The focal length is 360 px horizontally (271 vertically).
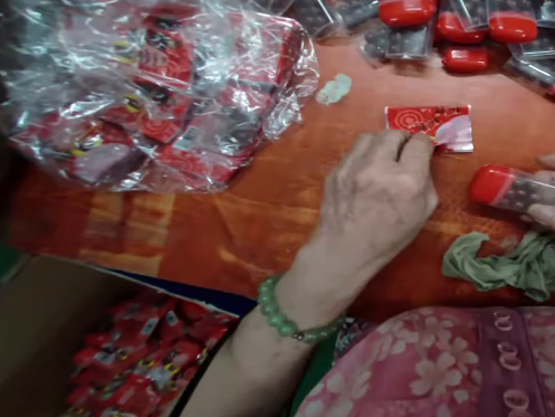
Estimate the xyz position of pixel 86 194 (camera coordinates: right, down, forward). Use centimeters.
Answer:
(-14.2, -2.3, 40.1)

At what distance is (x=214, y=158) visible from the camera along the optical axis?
331 millimetres

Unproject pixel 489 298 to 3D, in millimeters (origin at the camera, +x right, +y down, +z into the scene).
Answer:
(166, 107, 291)

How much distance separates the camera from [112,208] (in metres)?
0.393

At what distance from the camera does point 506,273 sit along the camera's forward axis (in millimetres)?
251

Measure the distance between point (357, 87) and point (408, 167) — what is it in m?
0.121

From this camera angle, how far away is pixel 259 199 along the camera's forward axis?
13.50 inches

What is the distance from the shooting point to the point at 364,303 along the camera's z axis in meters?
0.337

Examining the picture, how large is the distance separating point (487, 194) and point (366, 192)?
0.079 m

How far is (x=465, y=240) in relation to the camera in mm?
279

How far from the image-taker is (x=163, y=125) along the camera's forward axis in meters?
0.326

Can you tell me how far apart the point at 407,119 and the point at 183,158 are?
0.178 m

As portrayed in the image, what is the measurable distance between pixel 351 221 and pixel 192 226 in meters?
0.170

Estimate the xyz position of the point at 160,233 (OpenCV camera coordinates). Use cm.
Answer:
(-8.5, 2.2, 38.3)

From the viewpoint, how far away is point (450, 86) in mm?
254

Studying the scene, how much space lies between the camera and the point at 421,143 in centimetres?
22.9

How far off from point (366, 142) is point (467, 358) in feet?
0.608
